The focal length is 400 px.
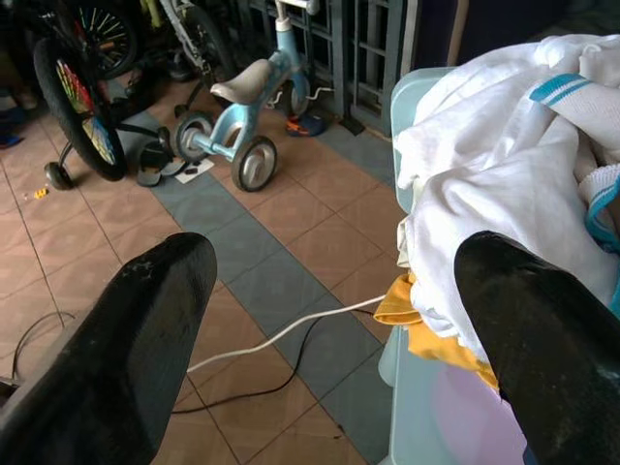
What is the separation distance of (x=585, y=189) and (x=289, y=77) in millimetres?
1151

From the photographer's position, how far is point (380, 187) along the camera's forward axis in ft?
3.674

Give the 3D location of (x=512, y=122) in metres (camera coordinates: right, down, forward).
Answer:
(0.127, -0.069, 0.243)

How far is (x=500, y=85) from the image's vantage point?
311mm

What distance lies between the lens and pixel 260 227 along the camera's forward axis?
3.524 feet

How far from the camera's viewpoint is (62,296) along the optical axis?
1.003 m

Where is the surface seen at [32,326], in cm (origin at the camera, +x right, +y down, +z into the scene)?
(-70.0, 23.8, 96.0)

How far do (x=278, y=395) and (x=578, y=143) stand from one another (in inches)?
30.19

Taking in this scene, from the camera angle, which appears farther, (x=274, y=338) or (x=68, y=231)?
(x=68, y=231)

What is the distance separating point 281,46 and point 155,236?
2.219 feet

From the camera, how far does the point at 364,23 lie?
43.41 inches

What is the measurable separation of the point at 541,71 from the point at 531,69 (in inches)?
0.58

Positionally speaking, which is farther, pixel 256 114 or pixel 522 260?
pixel 256 114

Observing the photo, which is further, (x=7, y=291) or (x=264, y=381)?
(x=7, y=291)

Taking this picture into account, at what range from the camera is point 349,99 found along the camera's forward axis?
4.127ft

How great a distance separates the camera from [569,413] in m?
0.063

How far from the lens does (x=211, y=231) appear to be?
3.545ft
